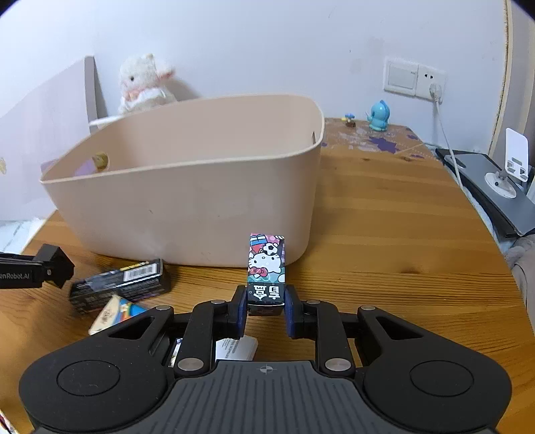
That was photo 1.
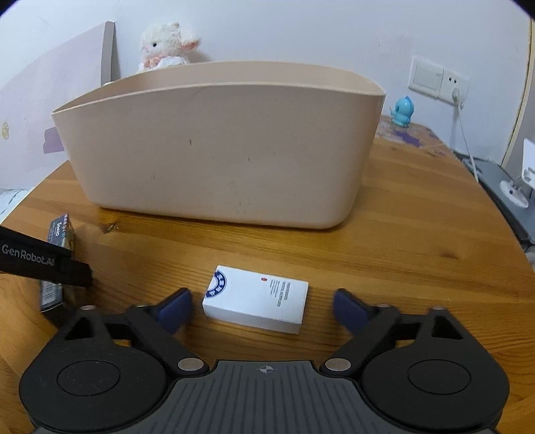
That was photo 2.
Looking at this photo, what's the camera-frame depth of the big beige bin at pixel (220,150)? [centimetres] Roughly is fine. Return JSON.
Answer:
{"value_cm": 14}
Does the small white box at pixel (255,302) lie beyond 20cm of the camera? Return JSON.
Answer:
{"value": false}
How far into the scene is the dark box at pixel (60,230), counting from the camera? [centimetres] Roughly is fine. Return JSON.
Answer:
{"value_cm": 17}
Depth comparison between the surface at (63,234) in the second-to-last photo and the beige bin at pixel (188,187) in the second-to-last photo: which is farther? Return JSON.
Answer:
{"value": "surface at (63,234) in the second-to-last photo"}
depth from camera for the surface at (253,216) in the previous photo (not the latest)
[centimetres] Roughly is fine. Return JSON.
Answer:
{"value_cm": 18}
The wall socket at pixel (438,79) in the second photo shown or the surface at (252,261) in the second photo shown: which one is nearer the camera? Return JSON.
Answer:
{"value": "surface at (252,261) in the second photo shown"}
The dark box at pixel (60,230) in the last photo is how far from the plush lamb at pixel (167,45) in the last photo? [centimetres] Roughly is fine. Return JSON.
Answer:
{"value_cm": 46}
